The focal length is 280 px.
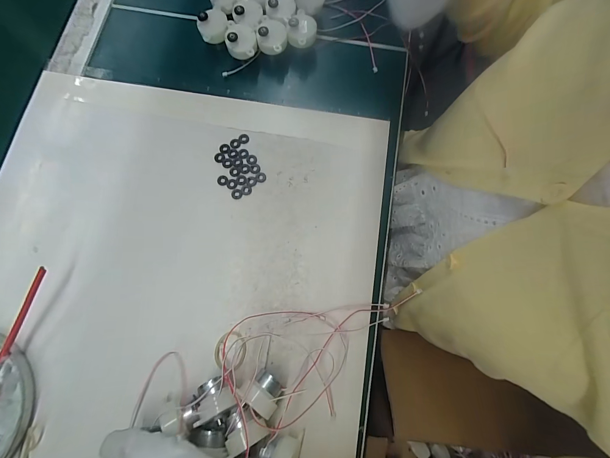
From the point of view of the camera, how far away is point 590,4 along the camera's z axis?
164mm

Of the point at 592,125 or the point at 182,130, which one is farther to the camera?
the point at 182,130

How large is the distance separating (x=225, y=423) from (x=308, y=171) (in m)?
0.231

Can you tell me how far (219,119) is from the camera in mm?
301

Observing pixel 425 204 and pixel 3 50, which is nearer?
pixel 425 204

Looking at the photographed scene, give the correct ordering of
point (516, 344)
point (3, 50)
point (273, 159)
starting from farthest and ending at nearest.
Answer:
point (3, 50) → point (273, 159) → point (516, 344)

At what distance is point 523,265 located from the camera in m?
0.174

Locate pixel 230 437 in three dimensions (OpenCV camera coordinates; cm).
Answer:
(-5.7, 15.9, 21.6)

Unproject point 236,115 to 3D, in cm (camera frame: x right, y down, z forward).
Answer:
(-7.3, -12.1, 30.2)

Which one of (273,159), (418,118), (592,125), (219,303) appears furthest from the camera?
(418,118)

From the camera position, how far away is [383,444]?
0.940 ft

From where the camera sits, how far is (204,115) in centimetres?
30.3

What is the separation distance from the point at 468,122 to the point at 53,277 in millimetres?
380

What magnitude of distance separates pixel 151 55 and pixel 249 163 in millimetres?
175

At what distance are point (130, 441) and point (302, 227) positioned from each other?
0.209 m

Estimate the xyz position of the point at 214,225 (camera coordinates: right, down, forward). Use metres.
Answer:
(-0.088, -0.003, 0.276)

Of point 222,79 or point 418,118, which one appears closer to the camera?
point 222,79

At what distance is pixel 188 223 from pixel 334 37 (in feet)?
0.869

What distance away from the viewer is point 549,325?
0.161 m

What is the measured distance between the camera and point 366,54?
0.318 m

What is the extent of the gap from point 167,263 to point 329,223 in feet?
0.522

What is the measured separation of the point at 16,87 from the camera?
71.0cm

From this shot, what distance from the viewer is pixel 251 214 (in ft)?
0.915
